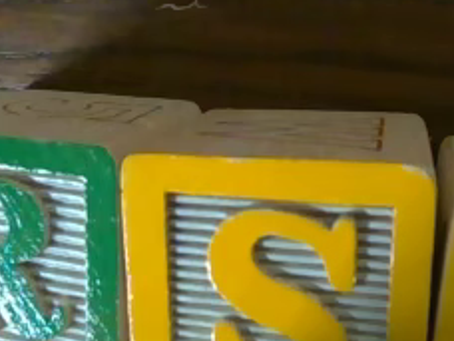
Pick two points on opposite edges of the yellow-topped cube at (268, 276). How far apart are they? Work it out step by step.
Actual size: about 3.0 cm
Edge pixels: (129, 269), (429, 285)
Apparent size = sqrt((429 - 129)^2 + (285 - 269)^2) = 300 px
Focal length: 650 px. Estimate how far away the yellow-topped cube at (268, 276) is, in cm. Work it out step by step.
Depth = focal length * actual size / apparent size = 650 * 3.0 / 300 = 6.5 cm
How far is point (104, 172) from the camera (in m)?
0.066
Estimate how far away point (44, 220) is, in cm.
6.9
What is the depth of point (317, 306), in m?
0.063
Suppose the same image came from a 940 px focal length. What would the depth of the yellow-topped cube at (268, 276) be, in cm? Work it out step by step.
Depth = focal length * actual size / apparent size = 940 * 3.0 / 300 = 9.4 cm
